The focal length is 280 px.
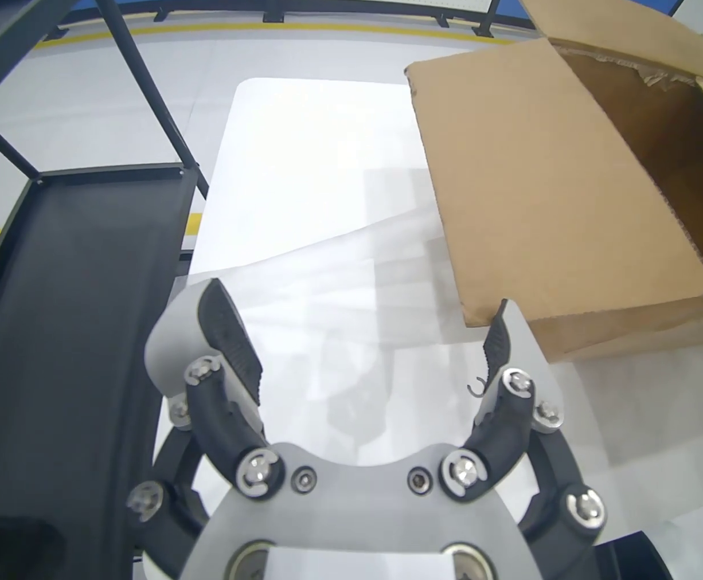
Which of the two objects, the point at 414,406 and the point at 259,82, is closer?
the point at 414,406

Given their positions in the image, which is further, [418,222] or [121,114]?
[121,114]

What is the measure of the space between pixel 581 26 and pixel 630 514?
0.44 metres

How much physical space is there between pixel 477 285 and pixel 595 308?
5.6 cm

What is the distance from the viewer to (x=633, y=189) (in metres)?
0.14

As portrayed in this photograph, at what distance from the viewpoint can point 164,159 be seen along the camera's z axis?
3.668 feet

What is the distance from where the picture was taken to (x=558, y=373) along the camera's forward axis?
249mm

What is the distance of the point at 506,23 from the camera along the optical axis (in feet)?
5.77

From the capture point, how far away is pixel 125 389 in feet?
1.33

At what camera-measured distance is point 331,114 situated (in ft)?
1.26

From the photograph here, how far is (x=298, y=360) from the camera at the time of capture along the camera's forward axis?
24.4 cm

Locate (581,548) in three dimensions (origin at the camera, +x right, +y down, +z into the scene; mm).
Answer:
(53, 60, 54)

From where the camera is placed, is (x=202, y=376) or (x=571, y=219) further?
(x=571, y=219)

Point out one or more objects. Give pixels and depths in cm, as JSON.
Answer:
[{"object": "white bench", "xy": [310, 157], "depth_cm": 34.9}, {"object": "box", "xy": [534, 186], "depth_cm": 15.5}, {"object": "black rack", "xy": [75, 271], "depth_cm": 47.7}]

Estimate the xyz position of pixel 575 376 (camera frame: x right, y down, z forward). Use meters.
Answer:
(0.216, 0.085, 0.248)

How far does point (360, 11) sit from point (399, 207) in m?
2.25

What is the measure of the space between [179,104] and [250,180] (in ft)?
4.73

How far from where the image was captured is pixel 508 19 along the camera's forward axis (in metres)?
1.74
